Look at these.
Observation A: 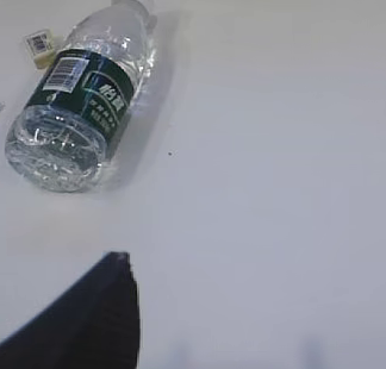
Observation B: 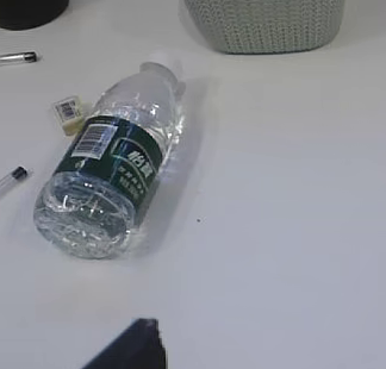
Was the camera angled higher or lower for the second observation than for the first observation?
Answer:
higher
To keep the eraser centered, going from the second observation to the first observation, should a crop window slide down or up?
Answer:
up
